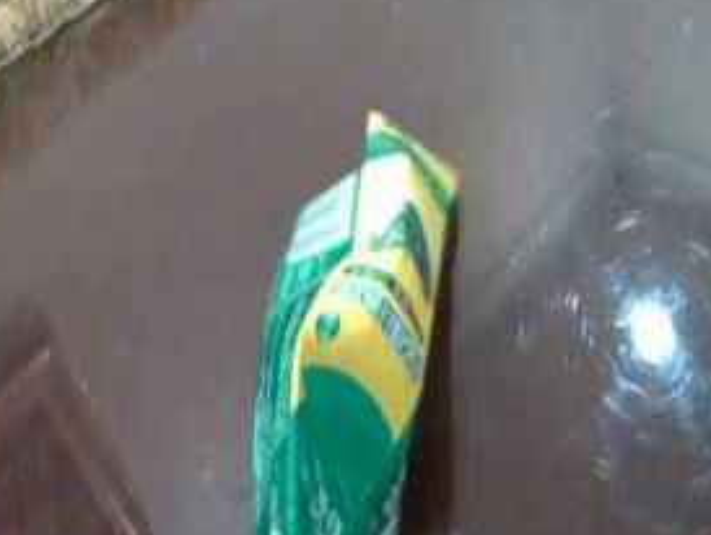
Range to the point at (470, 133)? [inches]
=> roughly 16.4 in
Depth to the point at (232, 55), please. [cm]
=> roughly 56.4 cm
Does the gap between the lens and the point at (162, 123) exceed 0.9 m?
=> nope
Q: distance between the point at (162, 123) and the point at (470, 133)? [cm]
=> roughly 21.5 cm
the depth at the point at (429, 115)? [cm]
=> roughly 43.8 cm
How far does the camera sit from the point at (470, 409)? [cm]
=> roughly 30.7 cm
